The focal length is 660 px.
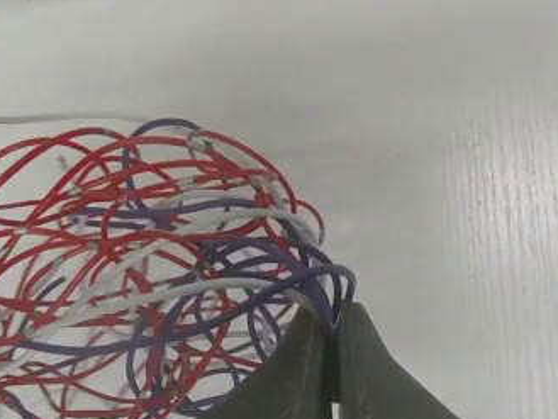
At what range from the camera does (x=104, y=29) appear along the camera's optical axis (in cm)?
31.4

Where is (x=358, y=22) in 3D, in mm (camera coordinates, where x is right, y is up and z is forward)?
(35, 81, 290)

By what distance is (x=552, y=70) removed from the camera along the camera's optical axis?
274 mm

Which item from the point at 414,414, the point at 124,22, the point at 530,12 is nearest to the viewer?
the point at 414,414

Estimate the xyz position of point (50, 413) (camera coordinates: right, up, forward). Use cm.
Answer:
(-11.3, -10.1, 33.1)

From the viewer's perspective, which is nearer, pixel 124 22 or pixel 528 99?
pixel 528 99

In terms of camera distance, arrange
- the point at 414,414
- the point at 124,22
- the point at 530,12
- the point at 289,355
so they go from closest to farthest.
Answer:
the point at 414,414 → the point at 289,355 → the point at 530,12 → the point at 124,22

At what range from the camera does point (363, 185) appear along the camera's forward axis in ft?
0.962

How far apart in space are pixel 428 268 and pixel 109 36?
0.588 ft

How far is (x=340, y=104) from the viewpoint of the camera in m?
0.294

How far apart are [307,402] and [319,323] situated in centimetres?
3.9

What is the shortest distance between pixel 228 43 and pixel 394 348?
0.512ft

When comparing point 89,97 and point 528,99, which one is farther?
point 89,97

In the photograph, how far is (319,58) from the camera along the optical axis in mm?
295

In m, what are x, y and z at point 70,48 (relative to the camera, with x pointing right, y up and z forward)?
(-0.096, 0.074, 0.318)

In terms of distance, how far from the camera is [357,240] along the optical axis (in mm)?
295

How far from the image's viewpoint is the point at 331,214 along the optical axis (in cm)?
29.7

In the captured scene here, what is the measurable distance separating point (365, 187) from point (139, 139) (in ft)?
0.344

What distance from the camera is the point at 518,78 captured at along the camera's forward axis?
277 millimetres

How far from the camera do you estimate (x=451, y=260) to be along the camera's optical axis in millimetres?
287

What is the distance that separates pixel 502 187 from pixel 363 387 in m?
0.209

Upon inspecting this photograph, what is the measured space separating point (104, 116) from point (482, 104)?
6.75 inches

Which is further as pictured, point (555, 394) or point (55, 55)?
point (55, 55)
